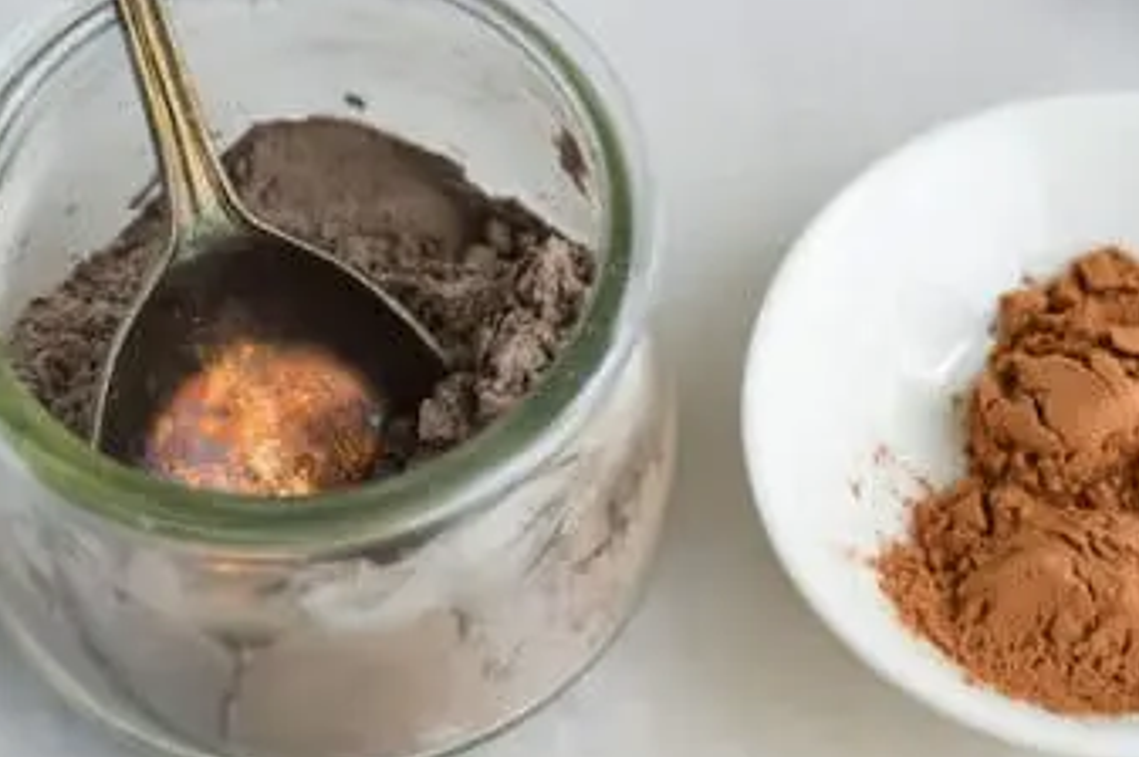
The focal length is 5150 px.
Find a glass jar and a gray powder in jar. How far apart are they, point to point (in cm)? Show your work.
Glass jar: pixel (353, 562), depth ≈ 49.5 cm
Gray powder in jar: pixel (383, 238), depth ≈ 52.5 cm
Gap in the image plane ≈ 3.1 cm
Depth gap = 52.5 - 49.5 = 3.0 cm
Straight-line distance = sqrt(gap in the image plane^2 + depth gap^2) = sqrt(3.1^2 + 3.0^2) = 4.3 cm
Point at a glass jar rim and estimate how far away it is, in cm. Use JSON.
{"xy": [278, 515], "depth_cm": 47.9}
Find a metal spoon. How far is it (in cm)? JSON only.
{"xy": [221, 272], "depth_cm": 50.7}
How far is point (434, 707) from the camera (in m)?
0.515
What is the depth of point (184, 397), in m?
0.508
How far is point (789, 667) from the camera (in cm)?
53.3
